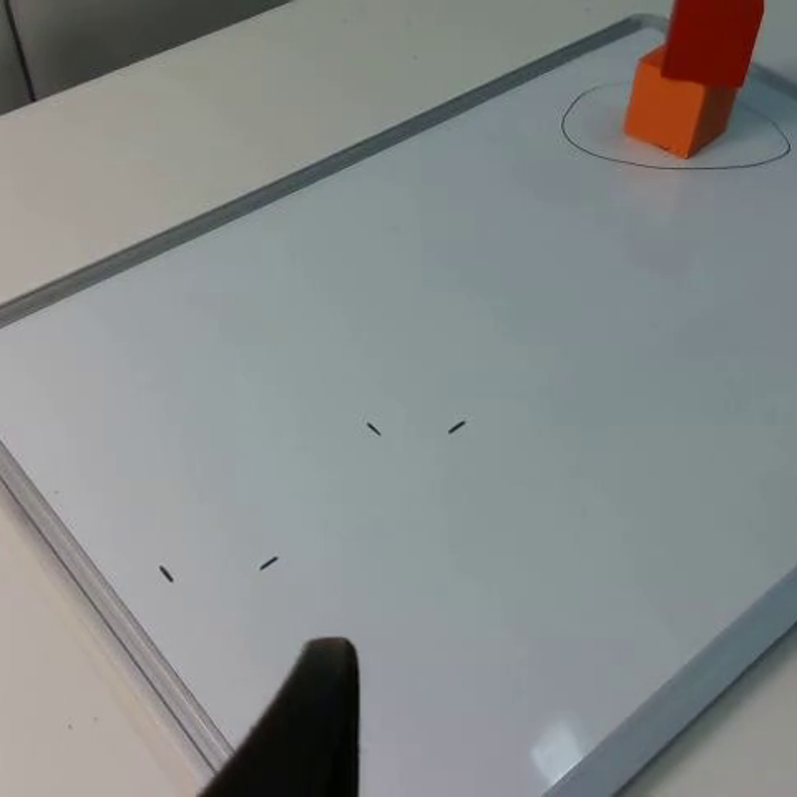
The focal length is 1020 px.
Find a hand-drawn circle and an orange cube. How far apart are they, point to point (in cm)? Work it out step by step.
Hand-drawn circle: pixel (591, 123), depth ≈ 69.6 cm
Orange cube: pixel (673, 115), depth ≈ 64.8 cm
Difference across the image ≈ 4.3 cm
Depth difference = 69.6 - 64.8 = 4.8 cm
Distance = √(difference across the image² + depth difference²) = √(4.3² + 4.8²) = 6.4 cm
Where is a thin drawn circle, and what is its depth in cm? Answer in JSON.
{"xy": [744, 107], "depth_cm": 71.1}
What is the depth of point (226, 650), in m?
0.43
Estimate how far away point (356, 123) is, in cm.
70.6
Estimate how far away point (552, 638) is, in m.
0.43
